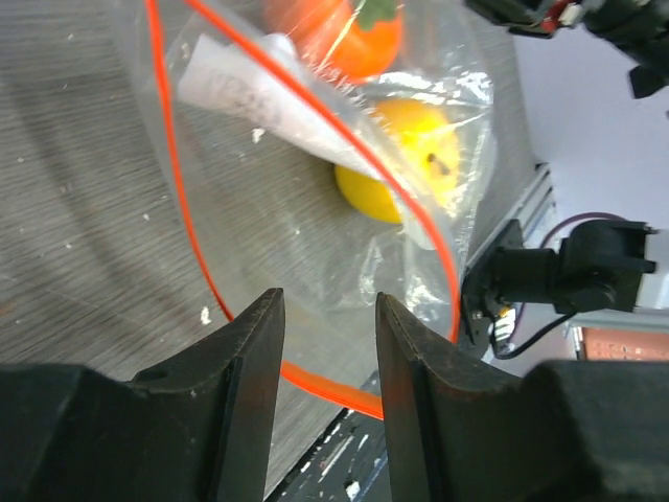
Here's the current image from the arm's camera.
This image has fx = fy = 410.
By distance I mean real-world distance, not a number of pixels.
Prompt: How far is the spot at pixel (538,153) located from the spot at pixel (375,253)?
Response: 52 centimetres

Prompt: Who's closer to the camera, the paper slip at pixel (251,98) or the spot at pixel (287,315)?
Response: the paper slip at pixel (251,98)

Prompt: Could you estimate how far the spot at pixel (375,253) is from the camera?
Response: 32 centimetres

